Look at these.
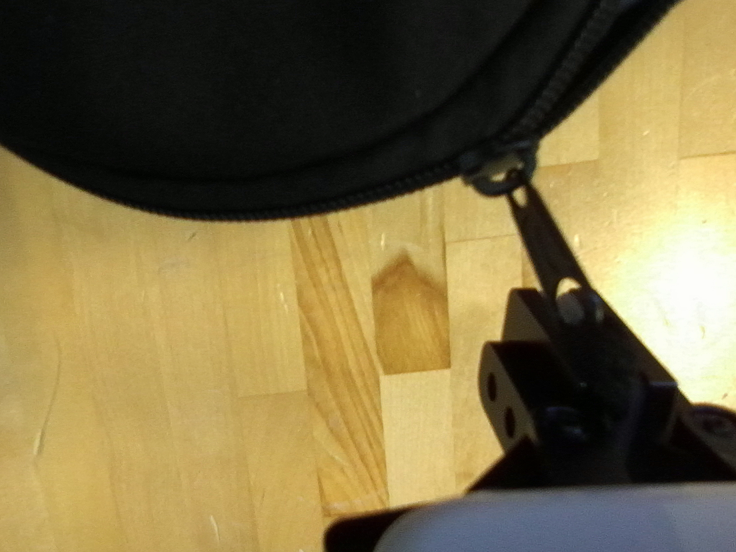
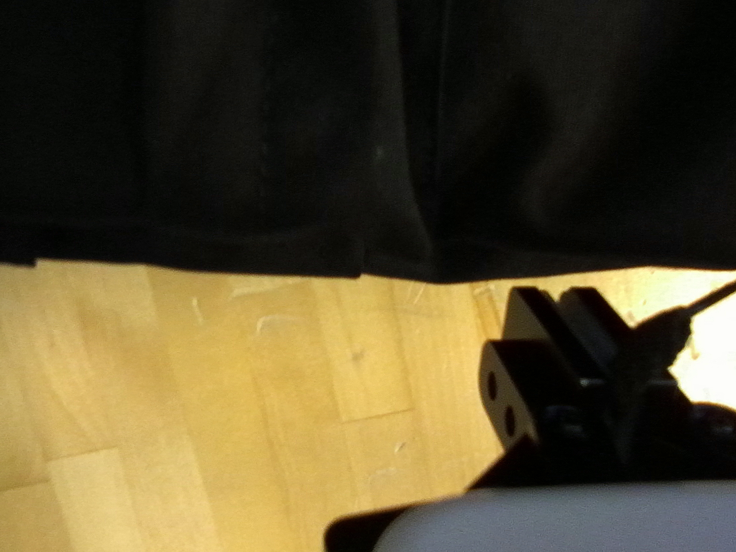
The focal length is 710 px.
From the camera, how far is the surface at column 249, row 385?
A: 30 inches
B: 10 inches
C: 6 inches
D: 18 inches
B

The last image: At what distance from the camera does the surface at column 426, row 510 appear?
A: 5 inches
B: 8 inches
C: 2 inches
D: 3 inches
D

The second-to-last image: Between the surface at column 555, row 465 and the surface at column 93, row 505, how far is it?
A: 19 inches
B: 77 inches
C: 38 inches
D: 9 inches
D

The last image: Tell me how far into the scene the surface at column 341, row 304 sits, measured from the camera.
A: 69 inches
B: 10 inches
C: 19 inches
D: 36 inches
B

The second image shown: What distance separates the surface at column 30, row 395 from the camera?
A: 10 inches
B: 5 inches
A

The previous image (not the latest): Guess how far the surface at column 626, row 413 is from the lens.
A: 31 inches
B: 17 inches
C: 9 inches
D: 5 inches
D

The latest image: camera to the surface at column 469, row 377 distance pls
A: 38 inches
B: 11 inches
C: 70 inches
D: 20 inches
B

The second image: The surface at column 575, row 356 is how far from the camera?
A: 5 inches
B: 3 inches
A

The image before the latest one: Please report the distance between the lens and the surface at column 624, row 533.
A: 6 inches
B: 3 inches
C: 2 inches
B

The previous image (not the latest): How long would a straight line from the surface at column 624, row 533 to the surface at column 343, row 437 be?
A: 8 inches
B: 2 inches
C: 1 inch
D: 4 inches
A

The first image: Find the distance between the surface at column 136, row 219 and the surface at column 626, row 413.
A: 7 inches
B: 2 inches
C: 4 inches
A

